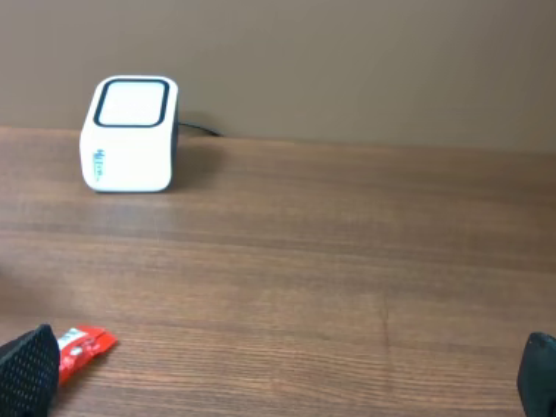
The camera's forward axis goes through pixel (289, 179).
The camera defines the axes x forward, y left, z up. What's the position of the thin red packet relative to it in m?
(0.306, 0.131, -0.104)
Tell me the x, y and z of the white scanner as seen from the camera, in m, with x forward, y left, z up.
(0.476, 0.161, 0.049)
